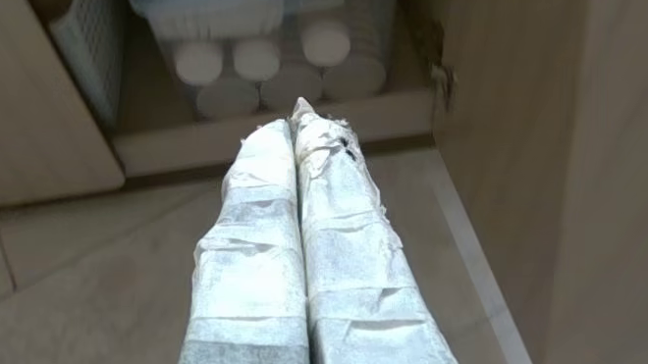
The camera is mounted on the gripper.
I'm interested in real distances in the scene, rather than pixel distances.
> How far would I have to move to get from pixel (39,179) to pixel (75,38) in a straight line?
0.197 m
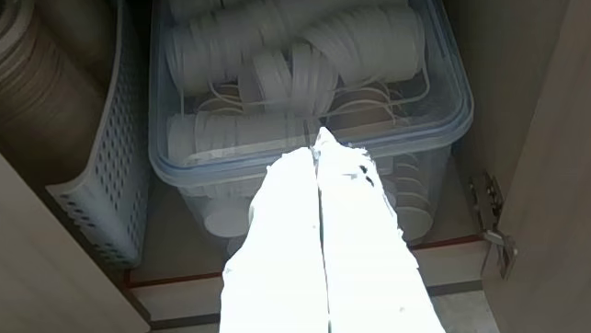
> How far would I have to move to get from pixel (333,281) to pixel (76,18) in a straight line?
0.655 m
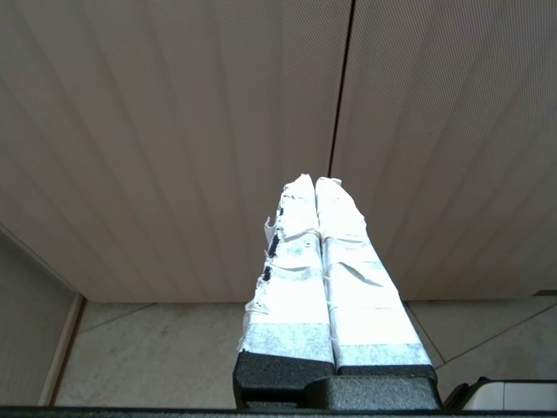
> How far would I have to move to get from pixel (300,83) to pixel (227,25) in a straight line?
0.073 m
